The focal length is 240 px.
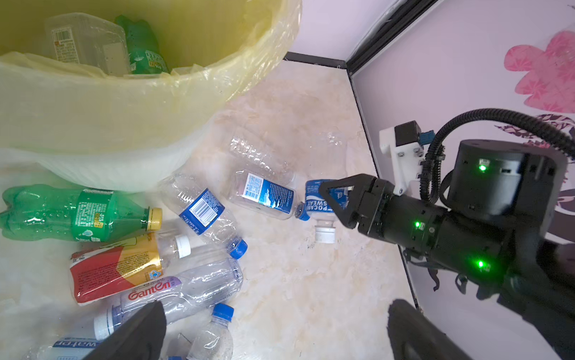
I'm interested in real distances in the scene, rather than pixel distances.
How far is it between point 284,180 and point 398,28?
47.7cm

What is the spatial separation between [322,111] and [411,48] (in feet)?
0.868

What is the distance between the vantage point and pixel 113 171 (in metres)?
0.225

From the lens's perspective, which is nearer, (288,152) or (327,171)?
(288,152)

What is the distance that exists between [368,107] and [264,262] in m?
0.534

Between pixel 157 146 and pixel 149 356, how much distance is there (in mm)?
111

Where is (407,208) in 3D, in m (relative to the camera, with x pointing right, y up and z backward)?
(0.136, -0.030, -0.279)

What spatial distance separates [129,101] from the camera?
0.356 feet

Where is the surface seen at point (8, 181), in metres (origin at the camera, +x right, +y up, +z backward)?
(-0.352, -0.002, -0.280)

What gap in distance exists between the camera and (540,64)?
0.439 meters

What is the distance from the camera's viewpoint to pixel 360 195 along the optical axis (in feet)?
0.968

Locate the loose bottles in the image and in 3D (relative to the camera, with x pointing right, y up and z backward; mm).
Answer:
(188, 283), at (-134, -130, -313)

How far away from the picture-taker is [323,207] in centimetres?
36.9

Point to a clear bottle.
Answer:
(84, 39)

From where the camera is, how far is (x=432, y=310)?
25.30 inches

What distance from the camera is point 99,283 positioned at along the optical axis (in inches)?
10.24

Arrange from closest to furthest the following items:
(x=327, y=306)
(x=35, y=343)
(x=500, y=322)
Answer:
(x=35, y=343), (x=327, y=306), (x=500, y=322)

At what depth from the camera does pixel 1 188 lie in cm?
27.5

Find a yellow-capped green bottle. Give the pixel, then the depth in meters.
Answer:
(51, 213), 0.254 meters

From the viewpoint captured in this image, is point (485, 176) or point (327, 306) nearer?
point (485, 176)

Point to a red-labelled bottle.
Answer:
(106, 272)
